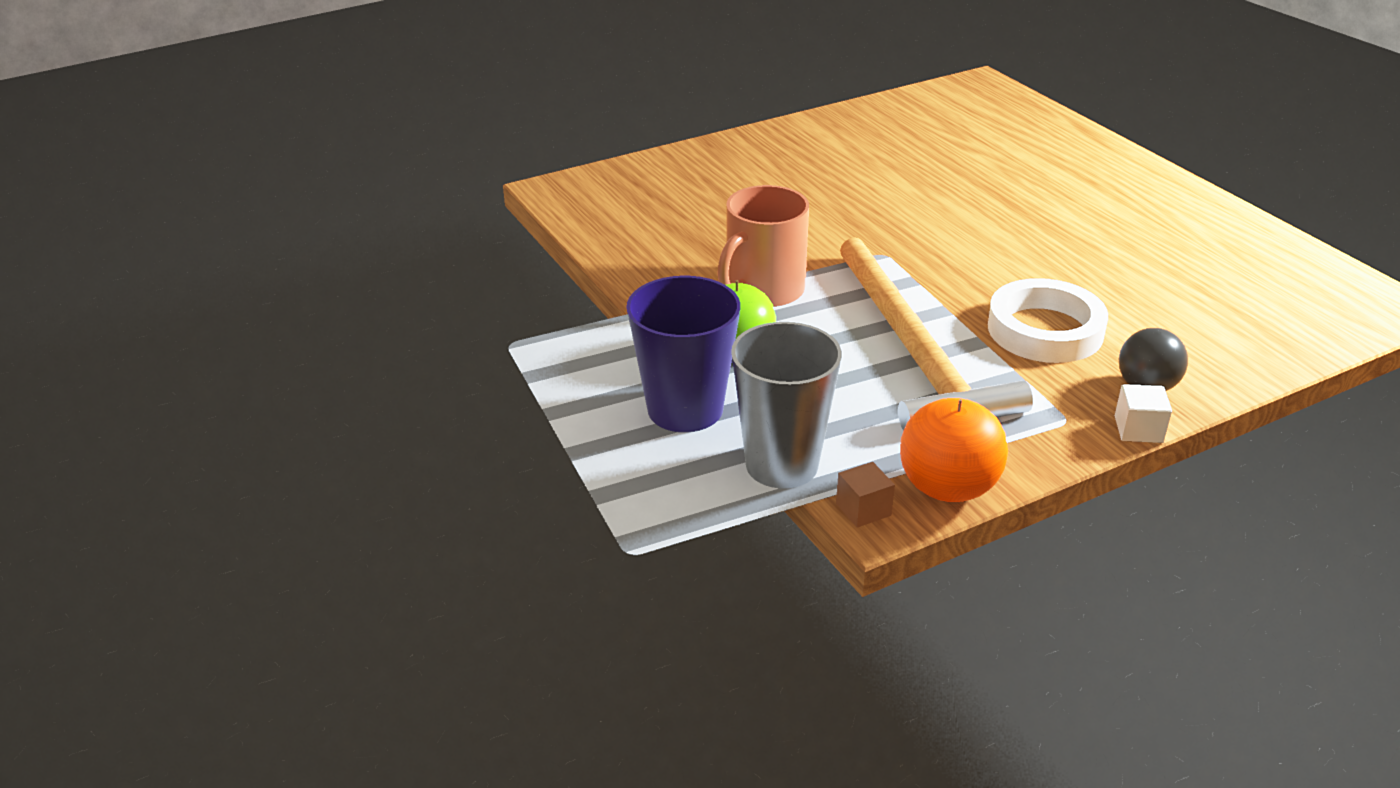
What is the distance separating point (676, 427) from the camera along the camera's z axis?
107.2 centimetres

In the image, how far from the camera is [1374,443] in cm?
217.8

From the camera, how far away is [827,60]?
11.611ft

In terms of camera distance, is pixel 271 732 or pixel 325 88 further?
pixel 325 88

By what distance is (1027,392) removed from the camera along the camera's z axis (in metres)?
1.077

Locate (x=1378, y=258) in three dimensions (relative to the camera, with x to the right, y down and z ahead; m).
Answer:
(1.402, -0.280, 2.668)

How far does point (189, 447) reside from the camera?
86.19 inches

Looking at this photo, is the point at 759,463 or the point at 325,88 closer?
the point at 759,463

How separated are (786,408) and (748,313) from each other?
18.1 cm

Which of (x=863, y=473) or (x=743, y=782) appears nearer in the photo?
(x=863, y=473)

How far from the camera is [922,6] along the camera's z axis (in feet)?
12.703

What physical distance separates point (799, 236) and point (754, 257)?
4.6cm

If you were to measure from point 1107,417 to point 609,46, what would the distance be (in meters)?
2.796

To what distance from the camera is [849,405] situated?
1.104m

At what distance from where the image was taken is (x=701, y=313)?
3.561 feet

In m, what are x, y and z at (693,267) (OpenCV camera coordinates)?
(-0.007, -0.126, 1.290)

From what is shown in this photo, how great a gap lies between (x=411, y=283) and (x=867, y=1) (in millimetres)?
1950

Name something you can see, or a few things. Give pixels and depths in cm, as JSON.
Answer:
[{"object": "mug", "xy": [767, 244], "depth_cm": 118.9}, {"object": "cup", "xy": [784, 408], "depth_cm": 95.8}]
